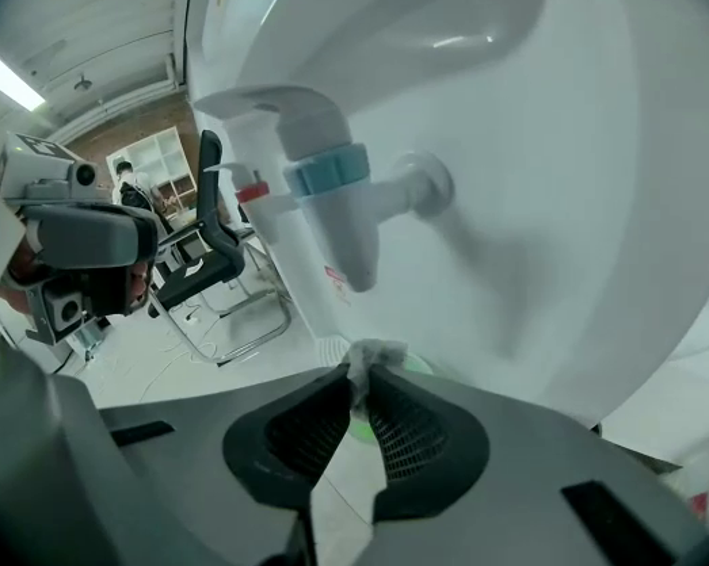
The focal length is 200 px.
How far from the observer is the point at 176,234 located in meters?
0.615

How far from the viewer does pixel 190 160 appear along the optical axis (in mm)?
2104

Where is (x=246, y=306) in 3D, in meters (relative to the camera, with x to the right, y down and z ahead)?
(-0.721, 0.166, 1.278)

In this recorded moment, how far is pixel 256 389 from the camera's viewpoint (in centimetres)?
7.5

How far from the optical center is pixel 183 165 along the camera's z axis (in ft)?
6.682

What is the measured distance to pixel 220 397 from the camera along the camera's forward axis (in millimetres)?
63

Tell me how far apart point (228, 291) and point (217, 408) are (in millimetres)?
1634

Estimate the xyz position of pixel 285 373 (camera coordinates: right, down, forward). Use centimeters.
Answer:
(-29.3, 38.6, 82.1)

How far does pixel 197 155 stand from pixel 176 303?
2764mm

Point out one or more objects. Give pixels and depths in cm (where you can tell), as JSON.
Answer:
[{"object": "office chair", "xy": [214, 257], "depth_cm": 87.0}, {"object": "white water dispenser", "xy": [533, 119]}, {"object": "green cup", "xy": [419, 366]}]

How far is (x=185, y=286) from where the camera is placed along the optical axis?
721 millimetres

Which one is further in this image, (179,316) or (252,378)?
(179,316)

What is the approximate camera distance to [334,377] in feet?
0.330

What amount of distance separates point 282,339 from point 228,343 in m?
0.353

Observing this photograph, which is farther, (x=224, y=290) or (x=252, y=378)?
(x=224, y=290)

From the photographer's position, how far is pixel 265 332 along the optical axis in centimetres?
104.3

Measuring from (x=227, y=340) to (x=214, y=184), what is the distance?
81.9cm

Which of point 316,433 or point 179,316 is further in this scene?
point 179,316
